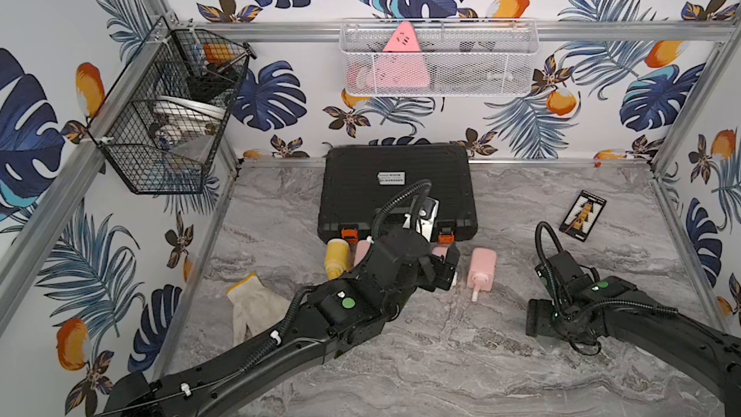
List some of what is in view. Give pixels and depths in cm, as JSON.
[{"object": "black plastic tool case", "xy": [356, 179], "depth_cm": 110.9}]
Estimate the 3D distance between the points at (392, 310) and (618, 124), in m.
0.891
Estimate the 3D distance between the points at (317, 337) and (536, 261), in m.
0.664
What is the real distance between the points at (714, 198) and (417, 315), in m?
0.733
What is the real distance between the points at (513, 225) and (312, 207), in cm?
51.2
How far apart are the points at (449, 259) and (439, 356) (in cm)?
30.7
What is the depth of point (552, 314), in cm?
79.0
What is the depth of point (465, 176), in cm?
111.7
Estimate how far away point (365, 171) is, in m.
1.127
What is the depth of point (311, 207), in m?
1.150
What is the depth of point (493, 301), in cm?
98.0
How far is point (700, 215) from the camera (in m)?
1.103
